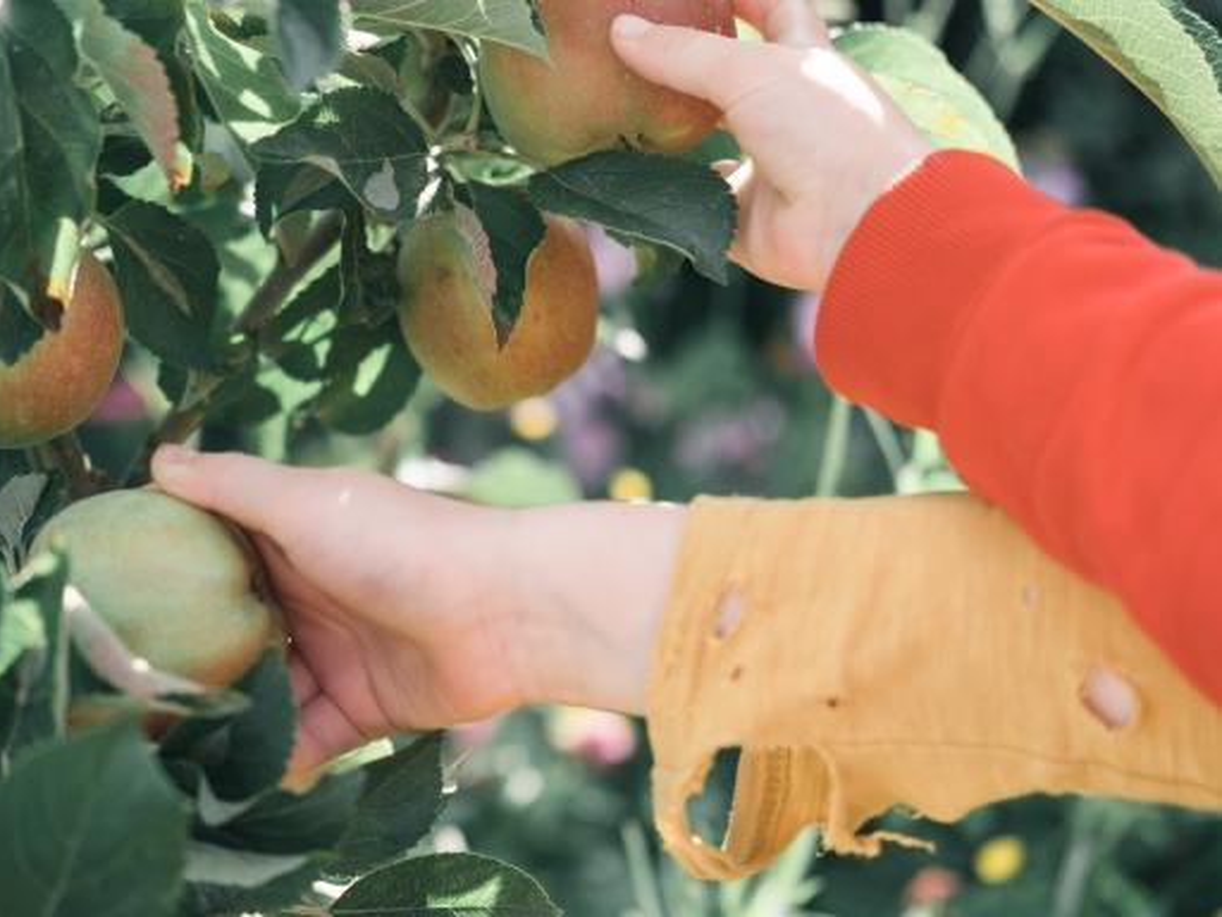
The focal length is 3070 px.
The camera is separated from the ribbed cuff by 85 centimetres.
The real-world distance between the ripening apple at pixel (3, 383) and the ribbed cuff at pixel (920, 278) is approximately 26 centimetres.
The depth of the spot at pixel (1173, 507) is 77 centimetres.
